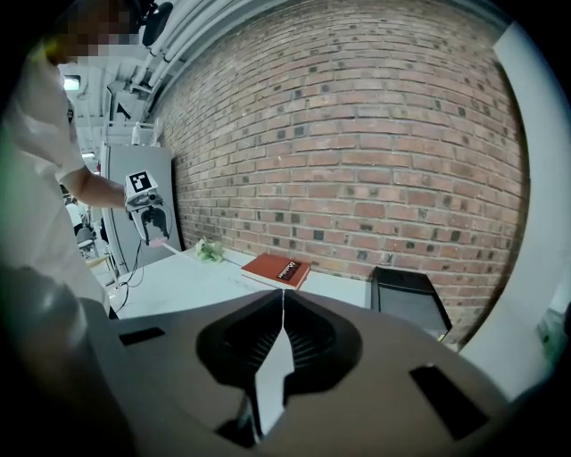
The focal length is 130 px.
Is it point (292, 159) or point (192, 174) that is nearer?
point (292, 159)

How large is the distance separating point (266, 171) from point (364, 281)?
62.6 cm

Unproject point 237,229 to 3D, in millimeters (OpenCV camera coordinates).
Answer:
(-276, 21, 732)

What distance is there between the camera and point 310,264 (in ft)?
1.861

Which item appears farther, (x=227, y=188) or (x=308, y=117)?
(x=227, y=188)

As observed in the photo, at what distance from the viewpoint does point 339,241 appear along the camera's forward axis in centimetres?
50.1

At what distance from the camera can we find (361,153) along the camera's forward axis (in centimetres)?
39.5

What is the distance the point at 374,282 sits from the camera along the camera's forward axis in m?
0.401

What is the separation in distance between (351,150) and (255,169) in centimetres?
41.5

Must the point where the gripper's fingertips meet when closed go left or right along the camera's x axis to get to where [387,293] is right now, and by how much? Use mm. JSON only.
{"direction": "right", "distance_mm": 304}

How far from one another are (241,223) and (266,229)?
164mm

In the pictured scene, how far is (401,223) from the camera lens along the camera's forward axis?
387mm

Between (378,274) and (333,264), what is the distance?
0.182m

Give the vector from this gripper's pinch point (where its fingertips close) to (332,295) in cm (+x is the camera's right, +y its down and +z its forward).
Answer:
(16.4, 18.8, 31.5)

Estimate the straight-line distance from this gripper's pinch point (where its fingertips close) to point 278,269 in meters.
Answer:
0.443

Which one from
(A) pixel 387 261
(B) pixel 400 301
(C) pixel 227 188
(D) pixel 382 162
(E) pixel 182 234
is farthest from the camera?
(E) pixel 182 234

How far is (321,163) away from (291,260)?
425 mm

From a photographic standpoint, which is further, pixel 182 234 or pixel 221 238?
pixel 182 234

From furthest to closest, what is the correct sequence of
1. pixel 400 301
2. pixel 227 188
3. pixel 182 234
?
pixel 182 234 → pixel 227 188 → pixel 400 301

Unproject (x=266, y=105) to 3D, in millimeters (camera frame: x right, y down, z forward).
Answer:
(-94, -549, 491)

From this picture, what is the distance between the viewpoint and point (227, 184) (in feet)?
2.268

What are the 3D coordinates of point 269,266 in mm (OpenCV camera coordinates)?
(-72, 171, 554)

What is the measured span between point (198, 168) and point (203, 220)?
0.365 m

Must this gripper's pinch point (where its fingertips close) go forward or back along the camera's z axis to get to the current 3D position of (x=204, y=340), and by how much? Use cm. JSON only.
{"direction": "back", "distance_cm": 6.7}

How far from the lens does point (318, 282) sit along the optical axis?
1.641 feet

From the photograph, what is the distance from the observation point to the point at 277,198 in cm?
57.7

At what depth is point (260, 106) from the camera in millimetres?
504
